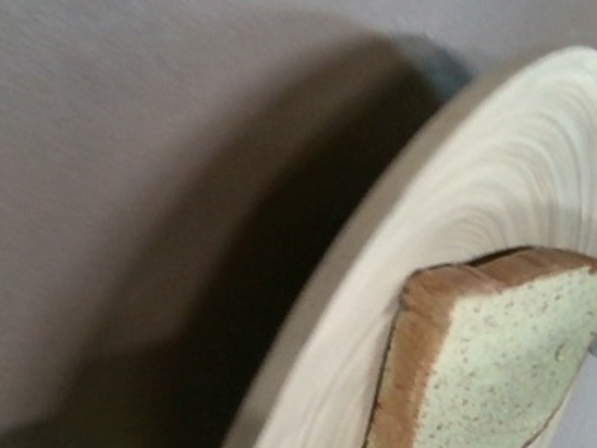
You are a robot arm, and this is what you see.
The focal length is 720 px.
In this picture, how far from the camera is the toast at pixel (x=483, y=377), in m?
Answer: about 0.260 m
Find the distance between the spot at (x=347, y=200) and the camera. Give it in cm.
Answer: about 23.6 cm
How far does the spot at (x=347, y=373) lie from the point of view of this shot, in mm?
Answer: about 230 mm
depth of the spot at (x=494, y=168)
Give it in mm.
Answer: about 237 mm
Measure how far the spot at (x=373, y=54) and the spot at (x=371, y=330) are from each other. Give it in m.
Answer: about 0.084 m
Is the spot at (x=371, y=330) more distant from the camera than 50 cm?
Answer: no
